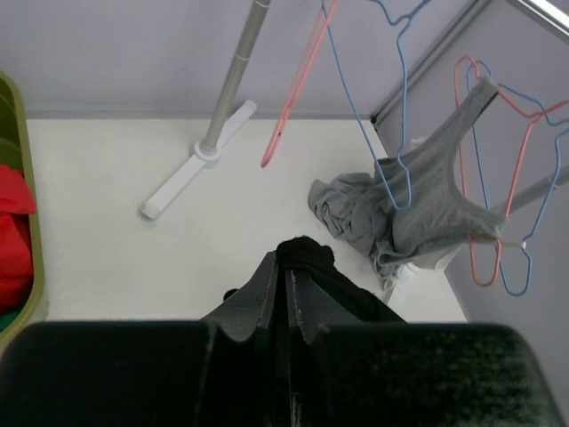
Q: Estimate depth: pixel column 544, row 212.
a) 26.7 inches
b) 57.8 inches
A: a
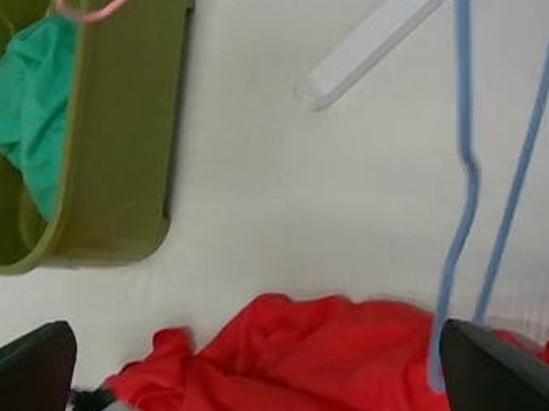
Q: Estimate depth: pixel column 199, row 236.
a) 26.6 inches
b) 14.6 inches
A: a
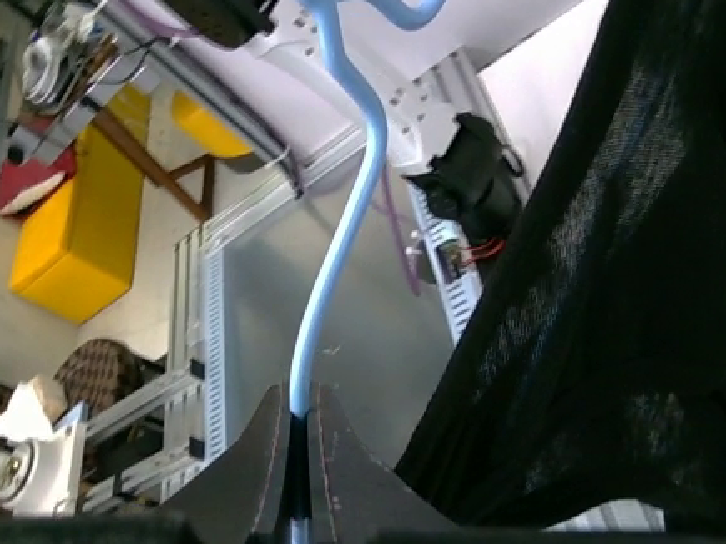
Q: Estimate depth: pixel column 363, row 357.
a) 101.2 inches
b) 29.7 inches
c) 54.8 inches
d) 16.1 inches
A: b
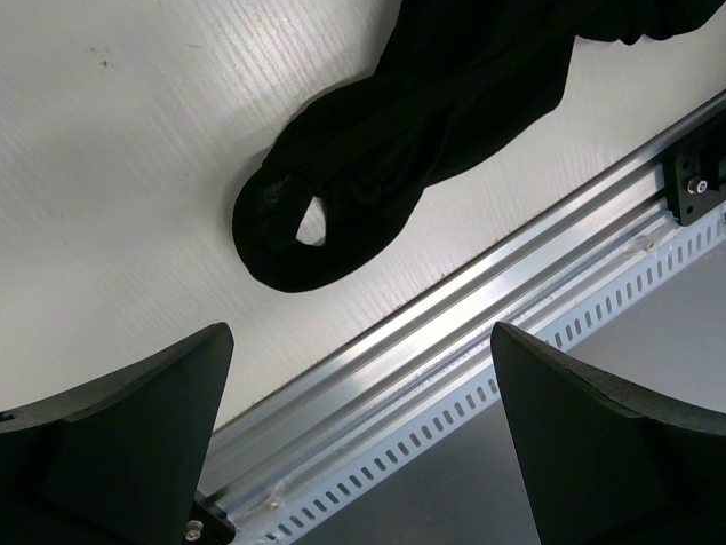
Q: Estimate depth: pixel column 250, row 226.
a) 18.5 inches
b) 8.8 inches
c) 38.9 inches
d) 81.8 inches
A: b
